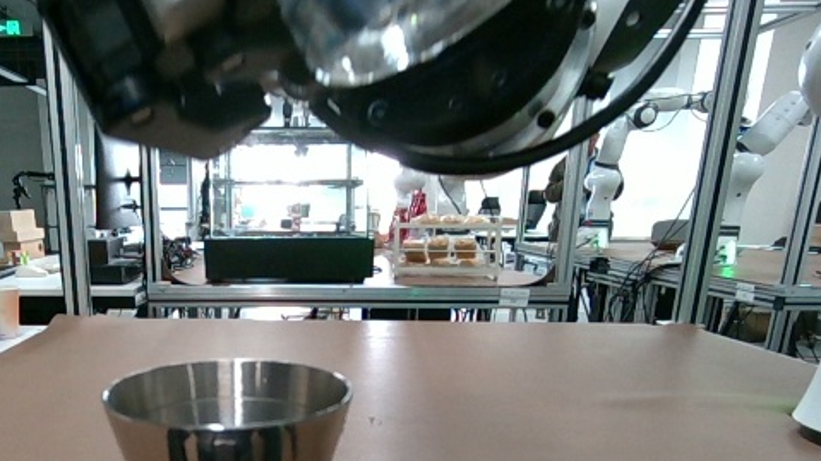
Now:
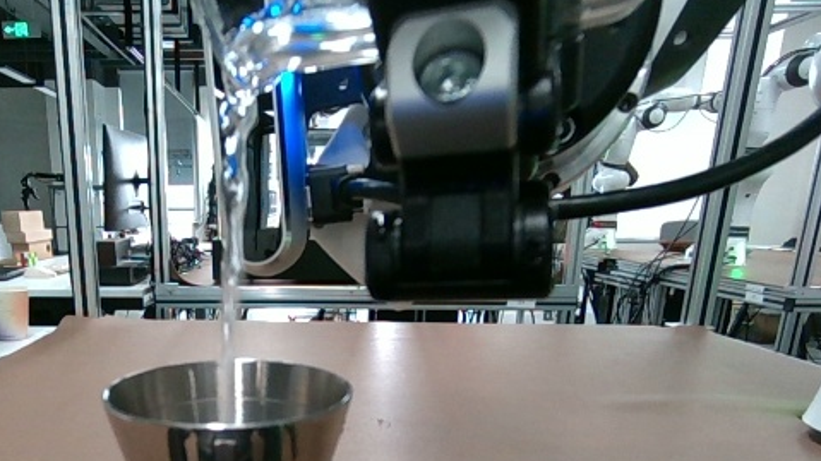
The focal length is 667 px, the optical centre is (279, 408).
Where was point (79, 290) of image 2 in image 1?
[70, 289]
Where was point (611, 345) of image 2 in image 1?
[602, 343]
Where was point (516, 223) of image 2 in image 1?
moved
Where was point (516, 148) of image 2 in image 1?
moved
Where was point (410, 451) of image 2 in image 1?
[401, 449]
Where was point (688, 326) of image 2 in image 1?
[679, 324]
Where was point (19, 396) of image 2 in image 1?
[8, 395]
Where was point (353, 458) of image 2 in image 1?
[344, 456]
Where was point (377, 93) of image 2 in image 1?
moved
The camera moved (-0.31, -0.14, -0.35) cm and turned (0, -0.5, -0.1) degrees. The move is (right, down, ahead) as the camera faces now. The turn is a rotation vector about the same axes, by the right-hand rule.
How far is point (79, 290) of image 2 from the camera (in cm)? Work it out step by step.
Same point in image 1: (70, 289)
Lens distortion: small
Without the rotation = (70, 289) rotated by (0, 0.5, 0.1) degrees = (77, 289)
Parallax in x = 77 - 79 = -2 px, too small to triangulate
Estimated depth: about 124.8 cm
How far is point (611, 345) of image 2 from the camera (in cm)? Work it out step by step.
Same point in image 1: (602, 343)
Lens distortion: small
Without the rotation = (602, 343) rotated by (0, 0.5, 0.1) degrees = (609, 343)
Parallax in x = 609 - 611 = -2 px, too small to triangulate
Estimated depth: about 107.2 cm
